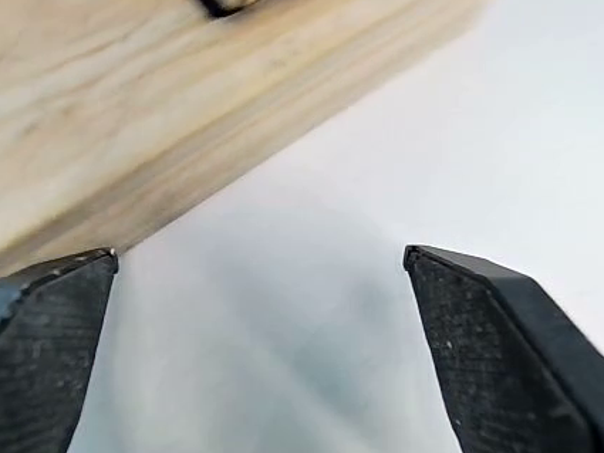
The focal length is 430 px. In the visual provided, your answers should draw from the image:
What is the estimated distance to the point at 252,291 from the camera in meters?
0.110

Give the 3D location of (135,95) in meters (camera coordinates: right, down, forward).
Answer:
(-0.038, -0.030, 0.097)

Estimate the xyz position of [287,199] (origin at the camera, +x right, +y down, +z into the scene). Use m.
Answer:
(-0.004, -0.008, 0.123)

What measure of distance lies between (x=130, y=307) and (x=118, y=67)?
0.058 metres

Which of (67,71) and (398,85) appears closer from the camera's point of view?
(67,71)

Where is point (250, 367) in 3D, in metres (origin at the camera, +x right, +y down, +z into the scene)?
(-0.012, 0.034, 0.101)

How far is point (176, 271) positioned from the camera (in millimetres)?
109

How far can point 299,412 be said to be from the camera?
0.098 m

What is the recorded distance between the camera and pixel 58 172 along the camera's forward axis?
8.6 cm

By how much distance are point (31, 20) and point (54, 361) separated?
0.272ft

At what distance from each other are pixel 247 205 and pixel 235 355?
4.2 cm

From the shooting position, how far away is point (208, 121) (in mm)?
98

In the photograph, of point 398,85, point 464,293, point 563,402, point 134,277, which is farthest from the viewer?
point 398,85

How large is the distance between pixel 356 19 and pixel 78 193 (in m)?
0.082

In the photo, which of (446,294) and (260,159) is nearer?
(446,294)

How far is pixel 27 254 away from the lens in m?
0.085

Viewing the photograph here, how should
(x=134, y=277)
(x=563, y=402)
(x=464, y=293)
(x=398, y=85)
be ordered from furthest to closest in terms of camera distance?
(x=398, y=85) → (x=134, y=277) → (x=464, y=293) → (x=563, y=402)

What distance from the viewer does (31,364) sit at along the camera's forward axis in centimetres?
6.1

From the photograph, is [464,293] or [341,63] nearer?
[464,293]

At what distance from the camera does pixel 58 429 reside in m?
0.068

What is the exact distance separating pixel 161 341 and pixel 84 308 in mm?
27

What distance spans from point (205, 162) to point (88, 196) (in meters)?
0.031

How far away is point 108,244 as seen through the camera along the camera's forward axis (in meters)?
0.102
